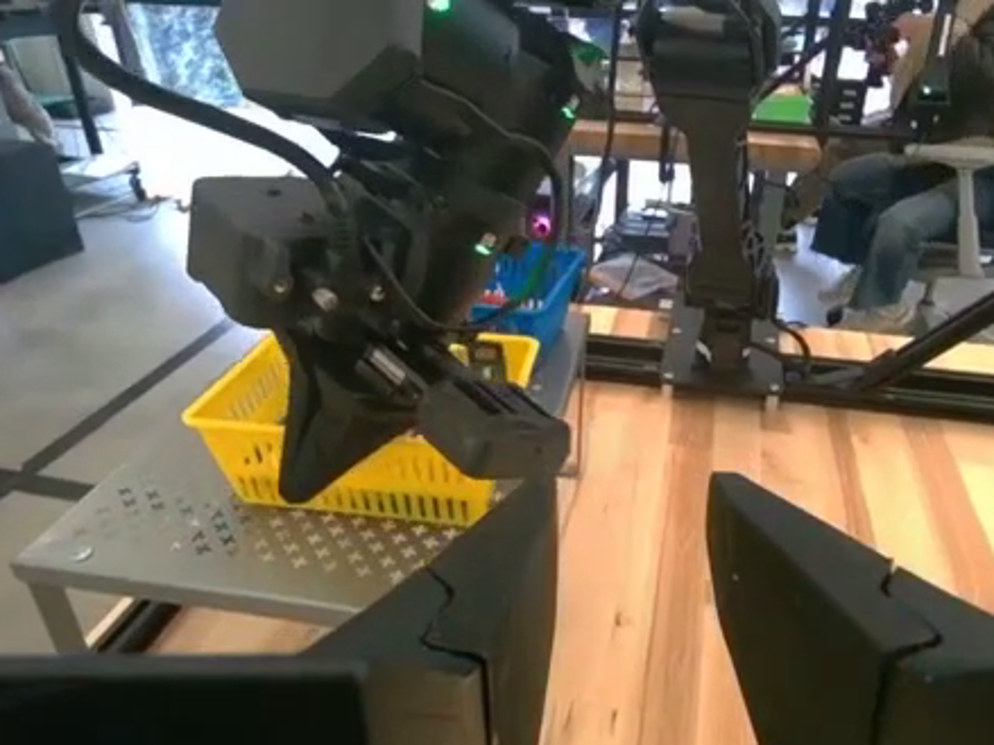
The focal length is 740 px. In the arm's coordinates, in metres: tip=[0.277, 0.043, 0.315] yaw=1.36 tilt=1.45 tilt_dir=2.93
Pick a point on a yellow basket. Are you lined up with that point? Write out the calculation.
Yellow basket: pixel (438, 490)
Spot straight below the gripper: below the picture
Offset right in the picture: about -0.073 m
Offset up in the picture: about 0.200 m
Picture right, in the arm's axes = (cos(yaw), sin(yaw)) = (cos(1.36), sin(1.36)) = (0.209, 0.978)
Picture up, in the arm's axes = (-sin(yaw), cos(yaw)) = (-0.978, 0.209)
Move = offset right * picture right + offset up * picture up = -0.073 * (0.209, 0.978) + 0.200 * (-0.978, 0.209) = (-0.211, -0.030) m
New position = tip + move = (0.277, 0.043) + (-0.211, -0.030) = (0.066, 0.013) m
Length of the move = sqrt((-0.211)^2 + (-0.030)^2) = 0.213 m
Lined up (within 0.02 m)? 0.213 >= 0.02, so no
